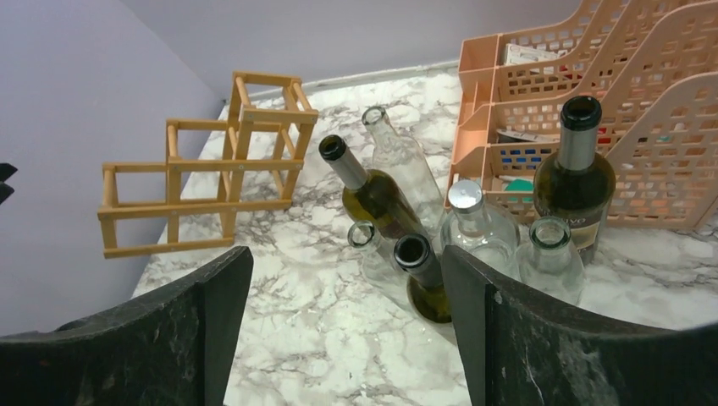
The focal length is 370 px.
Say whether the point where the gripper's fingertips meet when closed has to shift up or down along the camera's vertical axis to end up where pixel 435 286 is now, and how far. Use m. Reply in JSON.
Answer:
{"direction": "down", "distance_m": 0.052}

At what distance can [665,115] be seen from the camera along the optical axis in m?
0.317

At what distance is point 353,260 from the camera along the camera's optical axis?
0.645m

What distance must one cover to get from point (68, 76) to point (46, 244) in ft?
1.143

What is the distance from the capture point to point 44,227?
2.376 feet

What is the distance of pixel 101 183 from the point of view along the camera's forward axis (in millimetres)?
815

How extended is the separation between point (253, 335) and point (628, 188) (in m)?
0.608

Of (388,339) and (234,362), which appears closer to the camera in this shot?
(388,339)

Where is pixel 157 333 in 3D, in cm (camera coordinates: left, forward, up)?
(4.5, 8.0, -2.8)

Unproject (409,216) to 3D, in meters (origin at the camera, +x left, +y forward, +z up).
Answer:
(-0.063, 0.484, -0.015)

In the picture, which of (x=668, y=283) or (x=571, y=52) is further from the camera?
(x=571, y=52)

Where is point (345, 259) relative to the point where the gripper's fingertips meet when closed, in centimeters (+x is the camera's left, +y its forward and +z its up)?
(2.3, 50.4, -7.7)

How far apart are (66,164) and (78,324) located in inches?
35.01

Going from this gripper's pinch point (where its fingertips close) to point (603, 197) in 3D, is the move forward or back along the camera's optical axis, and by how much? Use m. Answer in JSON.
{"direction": "forward", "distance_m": 0.196}

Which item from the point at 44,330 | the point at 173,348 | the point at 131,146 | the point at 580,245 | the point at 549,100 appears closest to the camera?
the point at 173,348

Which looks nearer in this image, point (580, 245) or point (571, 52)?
point (580, 245)

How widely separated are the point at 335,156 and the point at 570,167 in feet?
0.730

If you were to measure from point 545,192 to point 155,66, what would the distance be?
3.159 ft

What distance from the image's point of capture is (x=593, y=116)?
278 mm

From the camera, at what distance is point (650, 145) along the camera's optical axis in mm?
356

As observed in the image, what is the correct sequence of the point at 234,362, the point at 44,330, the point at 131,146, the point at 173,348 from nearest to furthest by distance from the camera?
the point at 173,348, the point at 234,362, the point at 44,330, the point at 131,146

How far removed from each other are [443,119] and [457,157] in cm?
12.7

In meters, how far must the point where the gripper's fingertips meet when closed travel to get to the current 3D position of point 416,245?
0.147

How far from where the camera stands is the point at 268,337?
638 millimetres

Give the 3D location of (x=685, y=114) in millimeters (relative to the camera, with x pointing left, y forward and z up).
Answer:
(-282, 315, 79)

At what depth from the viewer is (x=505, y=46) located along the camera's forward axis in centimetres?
64.1

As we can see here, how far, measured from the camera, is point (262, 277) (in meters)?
0.708
